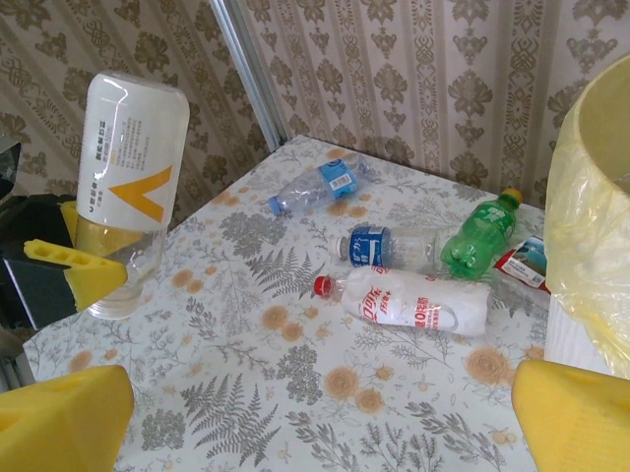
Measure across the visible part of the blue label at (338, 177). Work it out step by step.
Actual size ≈ 4.8 cm
Opposite edges: (328, 183), (352, 171)
Size in the image = √((352 - 328)² + (183 - 171)²) = 27 px
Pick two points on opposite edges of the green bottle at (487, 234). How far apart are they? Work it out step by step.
Actual size ≈ 6.0 cm
Opposite edges: (467, 218), (503, 247)
Size in the image = √((503 - 467)² + (247 - 218)²) = 46 px
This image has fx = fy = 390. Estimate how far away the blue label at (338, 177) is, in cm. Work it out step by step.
Depth = focal length × actual size / size in the image = 390 × 4.8 / 27 = 69.3 cm
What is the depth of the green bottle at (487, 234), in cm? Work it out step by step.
Depth = focal length × actual size / size in the image = 390 × 6.0 / 46 = 50.9 cm
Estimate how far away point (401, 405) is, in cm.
43.7
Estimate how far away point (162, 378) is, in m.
0.547
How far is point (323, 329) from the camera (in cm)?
53.3
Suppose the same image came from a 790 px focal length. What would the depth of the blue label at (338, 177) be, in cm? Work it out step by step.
Depth = focal length × actual size / size in the image = 790 × 4.8 / 27 = 140.4 cm
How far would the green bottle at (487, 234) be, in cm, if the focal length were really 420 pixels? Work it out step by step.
Depth = focal length × actual size / size in the image = 420 × 6.0 / 46 = 54.8 cm
